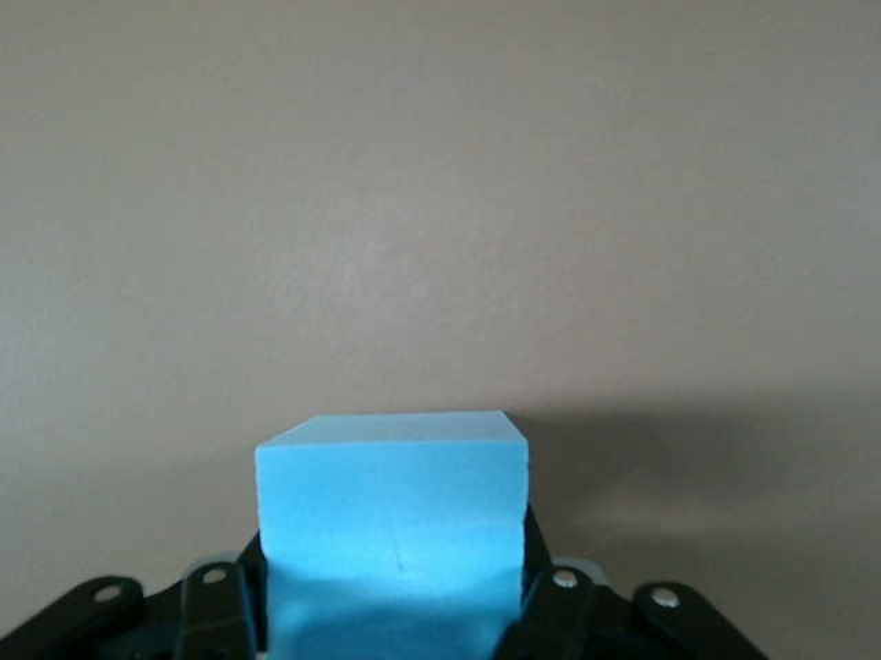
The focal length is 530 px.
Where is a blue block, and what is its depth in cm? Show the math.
Location: (393, 514)
Opposite edges: (262, 535), (522, 535)
Size in the image = 522 - 262 = 260 px
True size ≈ 5.8 cm
Depth = focal length × true size / size in the image = 530 × 5.8 / 260 = 11.8 cm
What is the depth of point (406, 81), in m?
0.189
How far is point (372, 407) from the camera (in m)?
0.186
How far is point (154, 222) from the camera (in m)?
0.198
